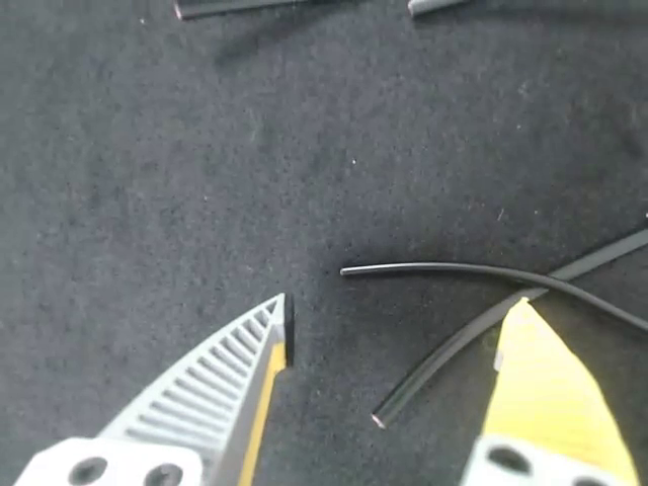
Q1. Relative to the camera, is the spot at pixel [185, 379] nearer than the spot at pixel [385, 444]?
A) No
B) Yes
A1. B

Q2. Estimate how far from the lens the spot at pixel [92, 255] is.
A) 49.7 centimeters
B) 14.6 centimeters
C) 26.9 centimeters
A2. B

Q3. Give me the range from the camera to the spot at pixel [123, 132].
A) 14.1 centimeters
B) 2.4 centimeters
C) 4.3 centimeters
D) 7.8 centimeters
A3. A

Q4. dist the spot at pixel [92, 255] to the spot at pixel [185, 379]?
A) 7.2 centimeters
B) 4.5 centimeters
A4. A

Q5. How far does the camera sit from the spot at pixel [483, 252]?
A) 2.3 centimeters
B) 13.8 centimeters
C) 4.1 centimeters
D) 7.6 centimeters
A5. B

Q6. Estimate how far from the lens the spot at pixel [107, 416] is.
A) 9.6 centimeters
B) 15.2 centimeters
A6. B

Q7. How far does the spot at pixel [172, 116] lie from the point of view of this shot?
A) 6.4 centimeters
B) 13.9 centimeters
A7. B

